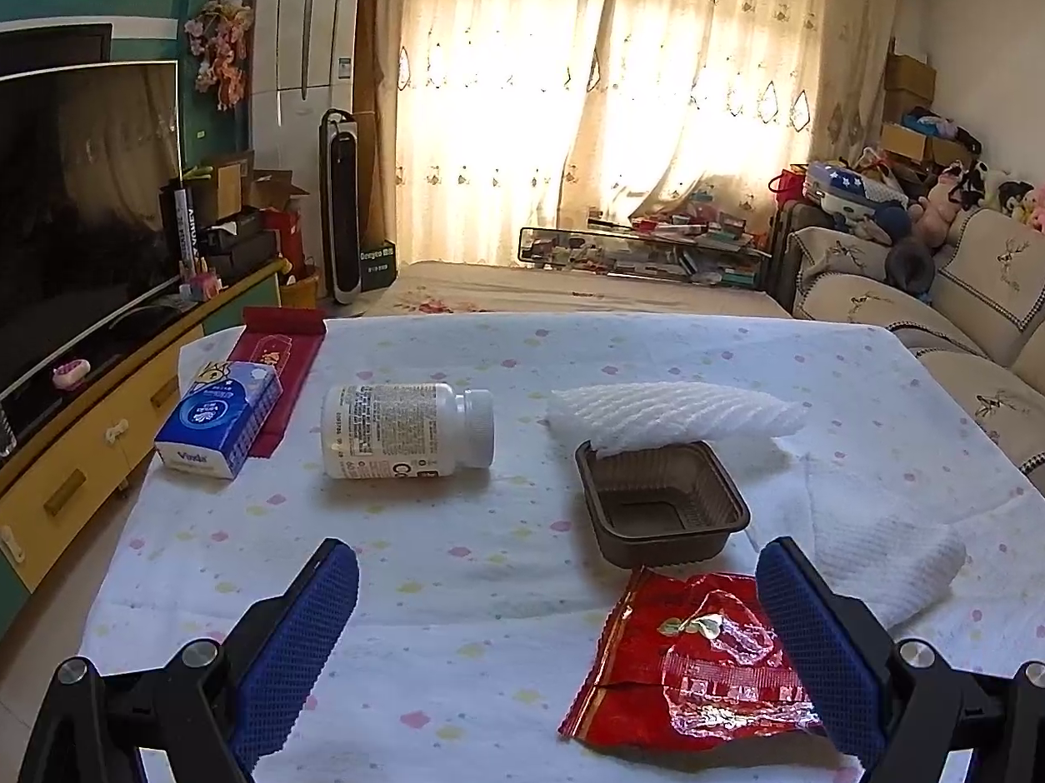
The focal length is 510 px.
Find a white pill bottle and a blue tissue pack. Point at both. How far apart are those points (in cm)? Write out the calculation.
White pill bottle: pixel (407, 431), depth ≈ 23.1 cm
Blue tissue pack: pixel (219, 419), depth ≈ 23.7 cm
Offset across the image ≈ 11.4 cm
Depth offset = 23.7 - 23.1 = 0.6 cm
Distance = sqrt(offset across the image^2 + depth offset^2) = sqrt(11.4^2 + 0.6^2) = 11.4 cm
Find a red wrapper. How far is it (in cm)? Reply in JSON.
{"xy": [690, 669], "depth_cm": 16.0}
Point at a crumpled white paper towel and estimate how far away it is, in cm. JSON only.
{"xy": [890, 552], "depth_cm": 19.3}
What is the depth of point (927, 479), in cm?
27.9
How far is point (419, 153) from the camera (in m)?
2.46
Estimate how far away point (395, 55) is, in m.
2.16
